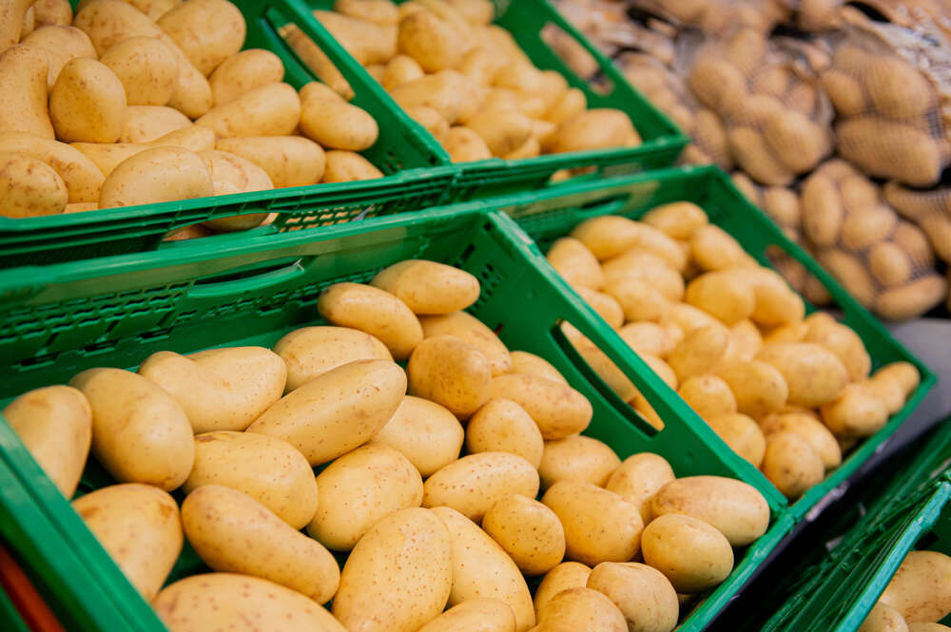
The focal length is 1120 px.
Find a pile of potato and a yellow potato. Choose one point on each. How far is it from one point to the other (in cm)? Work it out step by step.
Pile of potato: at (730, 342), depth ≈ 126.2 cm
Yellow potato: at (256, 542), depth ≈ 77.7 cm
Gap in the image plane ≈ 45.9 cm
Depth gap = 126.2 - 77.7 = 48.5 cm
Straight-line distance = sqrt(gap in the image plane^2 + depth gap^2) = sqrt(45.9^2 + 48.5^2) = 66.8 cm
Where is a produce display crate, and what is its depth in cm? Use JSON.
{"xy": [755, 242], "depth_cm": 146.4}
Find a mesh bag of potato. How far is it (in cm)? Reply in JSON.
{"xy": [763, 105], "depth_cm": 152.6}
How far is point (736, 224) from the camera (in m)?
1.479
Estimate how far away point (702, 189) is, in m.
1.504
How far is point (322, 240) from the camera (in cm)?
96.4
